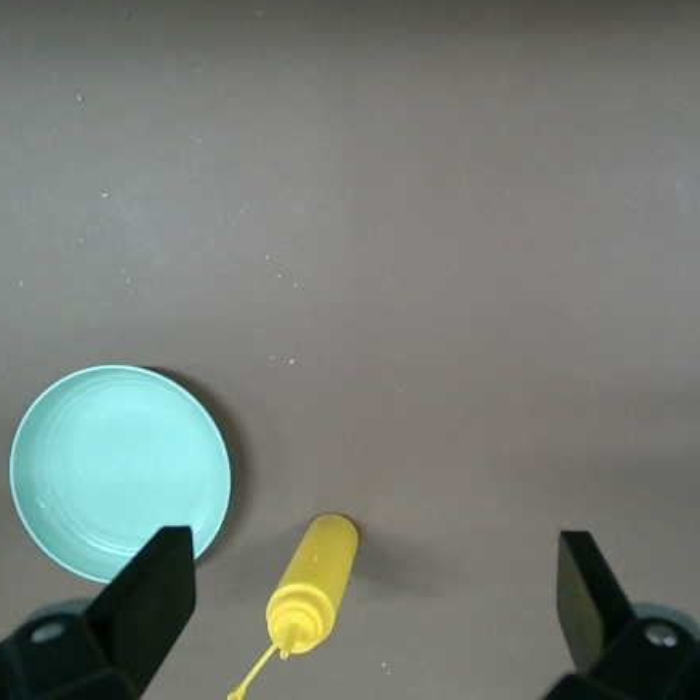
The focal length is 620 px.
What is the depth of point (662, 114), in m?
0.53
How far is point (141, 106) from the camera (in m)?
0.55
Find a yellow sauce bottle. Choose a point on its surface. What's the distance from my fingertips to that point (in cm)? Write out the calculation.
Where the fingertips would meet: pixel (382, 544), depth ≈ 16.4 cm
Yellow sauce bottle: pixel (303, 604), depth ≈ 42.2 cm
Ahead = object depth - fingertip depth = 42.2 - 16.4 = 25.8 cm
Right of the fingertips ≈ -7.1 cm
Down from the fingertips ≈ 13.6 cm
Total distance = √(ahead² + right² + down²) = √(25.8² + (-7.1)² + 13.6²) = 30.0 cm
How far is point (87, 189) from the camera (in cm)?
55.3
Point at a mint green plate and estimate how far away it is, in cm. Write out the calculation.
Position in the image: (119, 455)
Opposite edges: (13, 497), (223, 441)
Apparent size = √((223 - 13)² + (497 - 441)²) = 217 px
True size ≈ 19.6 cm
Depth = focal length · true size / apparent size = 620 · 19.6 / 217 = 56.0 cm
